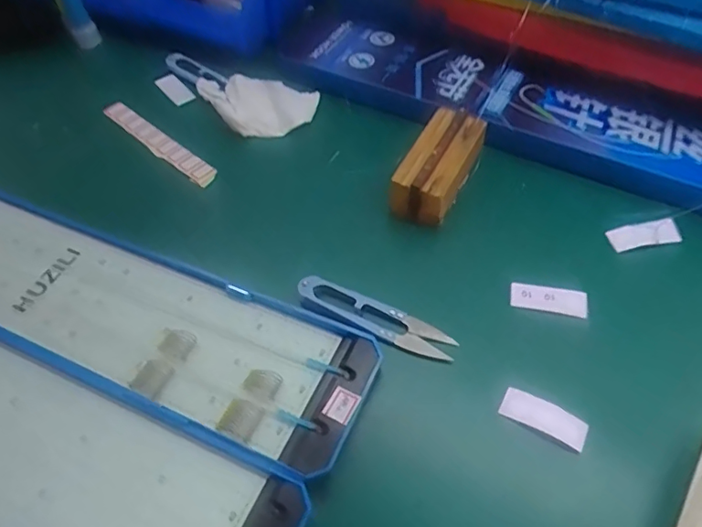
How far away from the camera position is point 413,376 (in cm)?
32.2

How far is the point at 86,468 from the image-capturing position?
28.8 centimetres

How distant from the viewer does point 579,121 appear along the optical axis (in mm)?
418

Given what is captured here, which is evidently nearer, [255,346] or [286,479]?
[286,479]

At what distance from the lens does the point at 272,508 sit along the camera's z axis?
0.886 ft

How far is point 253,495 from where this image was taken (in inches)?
10.88

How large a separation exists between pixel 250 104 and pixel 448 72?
0.546ft

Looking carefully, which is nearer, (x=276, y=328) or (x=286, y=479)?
(x=286, y=479)

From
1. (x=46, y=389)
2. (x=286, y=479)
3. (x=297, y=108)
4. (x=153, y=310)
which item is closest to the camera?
(x=286, y=479)

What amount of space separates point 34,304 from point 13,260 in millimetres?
53

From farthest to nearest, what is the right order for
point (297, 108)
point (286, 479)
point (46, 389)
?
point (297, 108)
point (46, 389)
point (286, 479)

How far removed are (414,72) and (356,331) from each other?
0.244m

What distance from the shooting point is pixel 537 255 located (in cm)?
38.5

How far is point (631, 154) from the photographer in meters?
0.397

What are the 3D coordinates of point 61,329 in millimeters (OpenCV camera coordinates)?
(-180, 41, 341)

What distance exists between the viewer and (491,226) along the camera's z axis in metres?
0.392

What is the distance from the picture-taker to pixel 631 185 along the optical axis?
1.274 feet

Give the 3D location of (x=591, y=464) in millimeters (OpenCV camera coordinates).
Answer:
(142, 119, 325)

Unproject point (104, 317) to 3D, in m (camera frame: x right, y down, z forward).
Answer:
(-0.158, 0.034, 0.351)

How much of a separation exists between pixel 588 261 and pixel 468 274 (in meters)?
0.081

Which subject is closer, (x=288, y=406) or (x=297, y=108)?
(x=288, y=406)

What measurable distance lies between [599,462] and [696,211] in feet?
0.604
